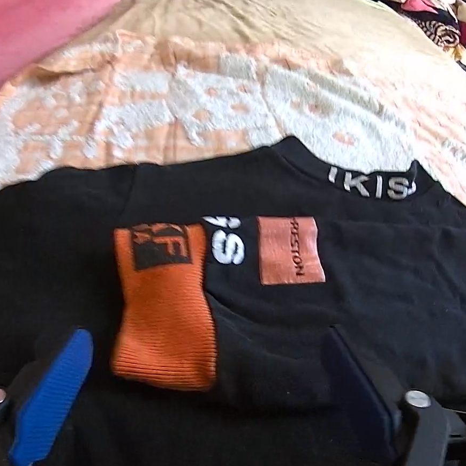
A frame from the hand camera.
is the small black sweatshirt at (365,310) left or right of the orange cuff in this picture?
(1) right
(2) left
(1)
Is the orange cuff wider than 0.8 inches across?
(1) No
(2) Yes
(2)
